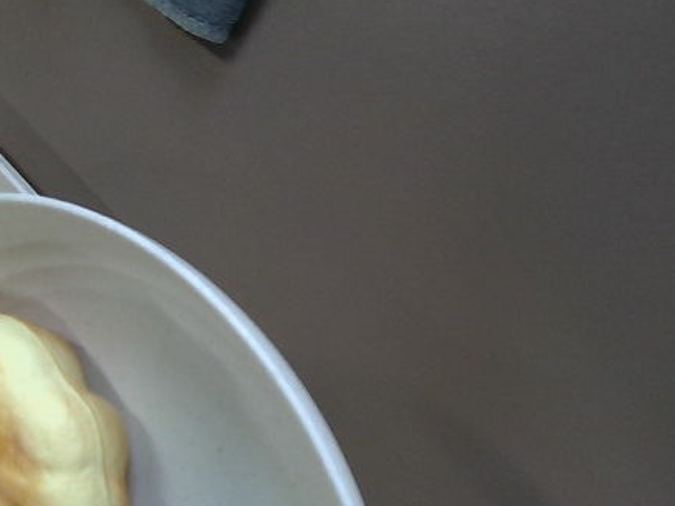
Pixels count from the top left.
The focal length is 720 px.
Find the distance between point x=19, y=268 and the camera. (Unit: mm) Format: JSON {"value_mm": 180}
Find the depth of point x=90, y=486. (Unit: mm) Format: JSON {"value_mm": 170}
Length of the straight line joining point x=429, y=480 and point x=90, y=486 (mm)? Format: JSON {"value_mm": 140}
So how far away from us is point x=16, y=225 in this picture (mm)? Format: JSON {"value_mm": 174}
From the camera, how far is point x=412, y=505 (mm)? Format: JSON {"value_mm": 273}
